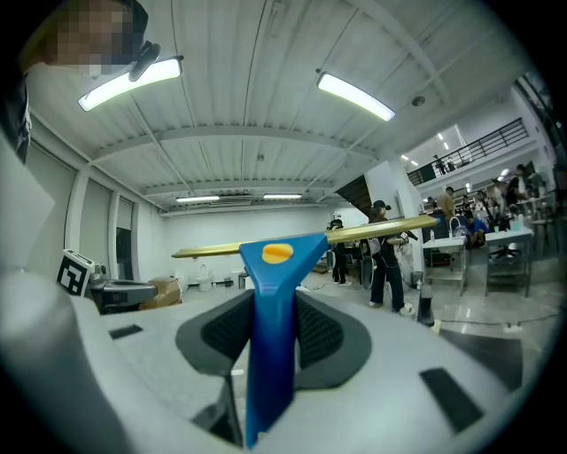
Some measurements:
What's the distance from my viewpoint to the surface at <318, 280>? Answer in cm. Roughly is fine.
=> 350 cm
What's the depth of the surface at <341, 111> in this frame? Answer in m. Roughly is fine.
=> 1.47 m
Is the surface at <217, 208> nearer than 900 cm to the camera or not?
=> Yes
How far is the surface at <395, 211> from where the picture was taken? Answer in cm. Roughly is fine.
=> 299 cm
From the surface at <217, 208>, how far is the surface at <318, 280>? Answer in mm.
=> 3701 mm
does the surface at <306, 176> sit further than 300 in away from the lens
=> No
